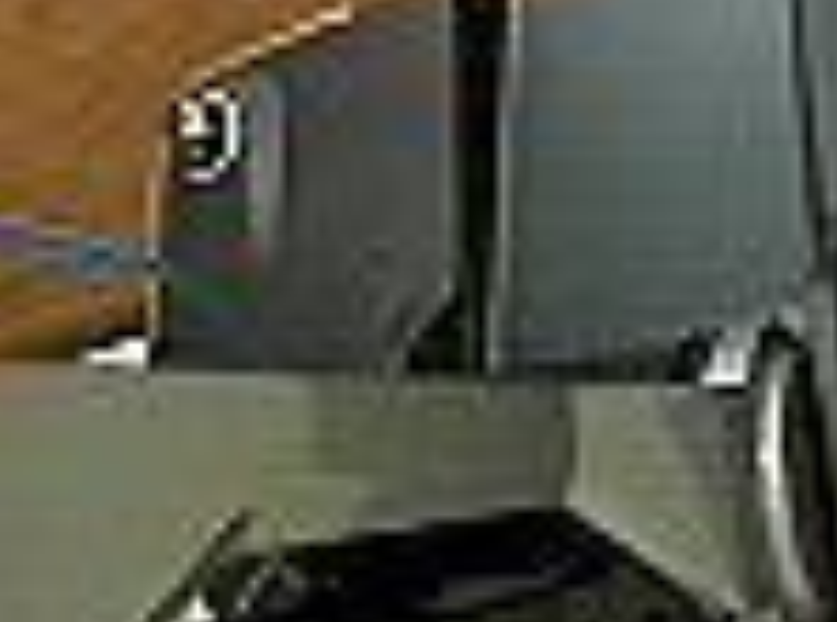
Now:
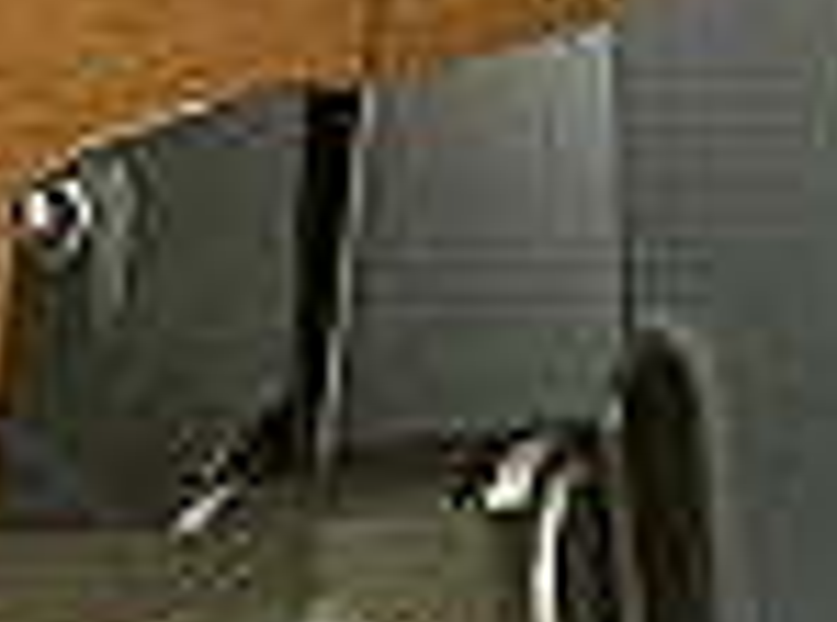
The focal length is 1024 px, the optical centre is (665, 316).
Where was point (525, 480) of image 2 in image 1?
[741, 363]
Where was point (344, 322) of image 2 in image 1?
[506, 225]
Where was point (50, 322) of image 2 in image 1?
[208, 240]
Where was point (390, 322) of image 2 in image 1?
[554, 222]
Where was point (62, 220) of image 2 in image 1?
[212, 136]
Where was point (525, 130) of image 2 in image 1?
[687, 16]
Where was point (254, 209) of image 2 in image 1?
[410, 112]
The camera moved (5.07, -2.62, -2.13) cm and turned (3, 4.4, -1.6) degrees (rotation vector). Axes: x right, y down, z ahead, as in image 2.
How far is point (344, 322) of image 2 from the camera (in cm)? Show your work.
In image 1: (506, 225)
Lens distortion: small
Without the rotation = (506, 225) rotated by (-3, -4.4, 1.6) degrees = (427, 272)
Disparity in x = 427 - 344 = 83 px
Pixels from centre = 427 - 665 = -238 px
Depth = (focal length * move right - pixels from centre * move ahead) / disparity = (1024 * 5.07 - (-238) * (-2.13)) / 83 = (5191.68 - 506.94) / 83 = 4684.74 / 83 = 56.4 cm
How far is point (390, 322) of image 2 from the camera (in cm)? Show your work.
In image 1: (554, 222)
Lens distortion: small
Without the rotation = (554, 222) rotated by (-3, -4.4, 1.6) degrees = (476, 271)
Disparity in x = 476 - 390 = 86 px
Pixels from centre = 476 - 665 = -189 px
Depth = (focal length * move right - pixels from centre * move ahead) / disparity = (1024 * 5.07 - (-189) * (-2.13)) / 86 = (5191.68 - 402.57) / 86 = 4789.11 / 86 = 55.7 cm
